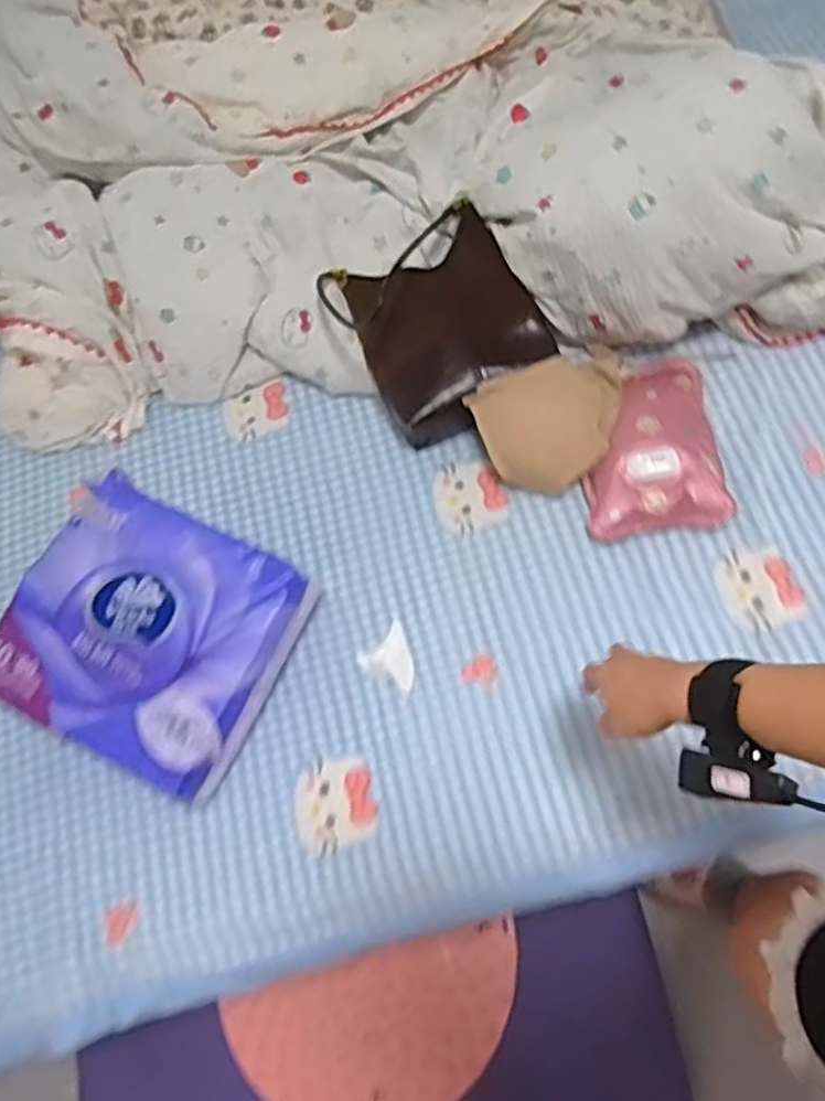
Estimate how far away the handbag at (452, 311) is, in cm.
101.3
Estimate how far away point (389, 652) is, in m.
0.912
